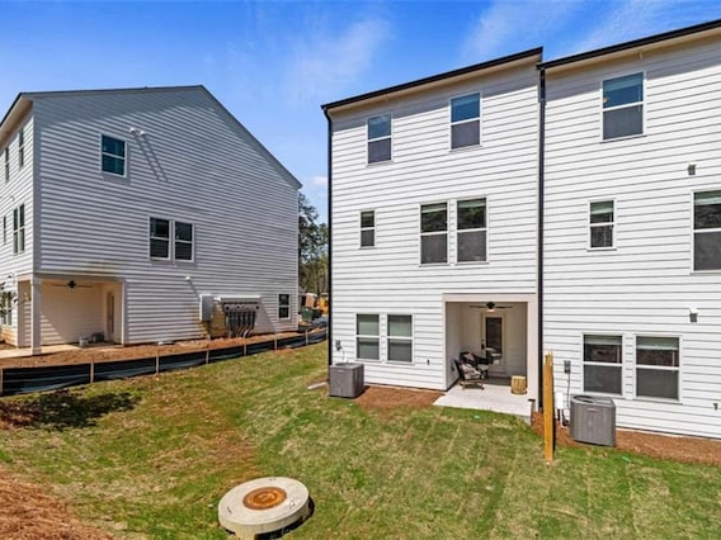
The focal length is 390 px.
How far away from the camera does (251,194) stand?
20.5 m

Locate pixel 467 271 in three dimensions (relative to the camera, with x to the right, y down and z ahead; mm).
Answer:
(2813, 46, 10292)

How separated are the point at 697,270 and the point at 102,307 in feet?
63.9

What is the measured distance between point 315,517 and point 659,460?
20.2 feet

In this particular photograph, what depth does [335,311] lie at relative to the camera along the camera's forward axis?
12.0 metres

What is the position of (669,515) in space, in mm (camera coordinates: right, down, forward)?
(4494, 3569, 5726)

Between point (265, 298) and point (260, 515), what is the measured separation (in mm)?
15694

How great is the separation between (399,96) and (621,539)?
10.7m

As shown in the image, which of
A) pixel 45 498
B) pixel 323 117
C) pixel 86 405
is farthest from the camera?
pixel 323 117

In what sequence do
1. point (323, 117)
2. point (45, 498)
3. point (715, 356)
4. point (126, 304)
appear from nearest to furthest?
point (45, 498), point (715, 356), point (323, 117), point (126, 304)

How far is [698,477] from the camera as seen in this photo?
651 cm

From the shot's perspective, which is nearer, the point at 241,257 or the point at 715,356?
the point at 715,356

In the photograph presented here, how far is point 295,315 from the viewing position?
2265cm

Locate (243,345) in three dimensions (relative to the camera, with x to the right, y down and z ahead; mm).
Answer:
(-4802, 3082, 15986)

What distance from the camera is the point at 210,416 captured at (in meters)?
10.2

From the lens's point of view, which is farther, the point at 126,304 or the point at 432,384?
the point at 126,304

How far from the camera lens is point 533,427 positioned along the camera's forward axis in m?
8.30

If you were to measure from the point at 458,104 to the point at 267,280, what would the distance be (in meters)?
14.0

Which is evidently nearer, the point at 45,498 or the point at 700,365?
the point at 45,498

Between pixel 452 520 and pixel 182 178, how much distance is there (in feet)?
54.9

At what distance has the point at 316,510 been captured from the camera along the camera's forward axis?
6.41 meters

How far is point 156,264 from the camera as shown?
1627 centimetres

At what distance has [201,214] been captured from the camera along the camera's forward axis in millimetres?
17951
